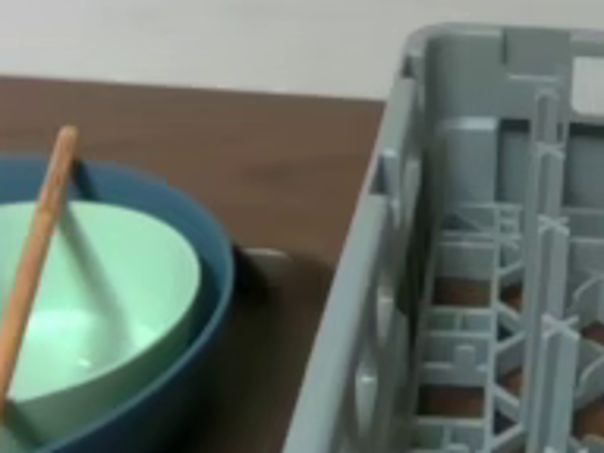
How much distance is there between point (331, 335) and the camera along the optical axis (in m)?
0.248

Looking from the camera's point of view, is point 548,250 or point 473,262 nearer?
point 548,250

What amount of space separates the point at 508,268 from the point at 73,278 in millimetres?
170

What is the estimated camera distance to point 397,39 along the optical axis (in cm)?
60.3

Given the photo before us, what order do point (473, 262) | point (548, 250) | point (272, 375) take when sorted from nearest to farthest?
point (548, 250), point (272, 375), point (473, 262)

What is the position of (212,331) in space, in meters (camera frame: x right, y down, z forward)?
(-0.026, 0.033, 0.338)

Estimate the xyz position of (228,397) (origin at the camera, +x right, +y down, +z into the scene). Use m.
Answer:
(-0.024, 0.063, 0.389)

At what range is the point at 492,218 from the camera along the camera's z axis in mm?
454

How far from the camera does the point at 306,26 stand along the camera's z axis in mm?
612

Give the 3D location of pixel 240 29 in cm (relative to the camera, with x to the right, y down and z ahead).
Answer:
(-3.2, -11.4, 62.2)

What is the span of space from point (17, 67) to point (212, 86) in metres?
0.115

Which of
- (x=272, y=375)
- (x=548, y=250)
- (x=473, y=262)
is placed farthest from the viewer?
(x=473, y=262)

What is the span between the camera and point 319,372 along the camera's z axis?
0.235m

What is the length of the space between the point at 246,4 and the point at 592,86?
0.205 meters

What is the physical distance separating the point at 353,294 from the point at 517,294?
0.592ft

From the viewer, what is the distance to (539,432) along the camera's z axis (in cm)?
27.7

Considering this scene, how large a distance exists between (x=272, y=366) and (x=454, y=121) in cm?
13.5

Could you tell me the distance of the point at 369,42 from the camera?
1.995ft

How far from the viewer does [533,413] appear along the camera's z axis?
0.281 m

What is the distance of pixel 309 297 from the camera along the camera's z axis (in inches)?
17.40

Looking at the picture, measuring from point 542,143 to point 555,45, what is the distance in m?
0.043

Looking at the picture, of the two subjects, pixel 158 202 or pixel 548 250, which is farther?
pixel 158 202
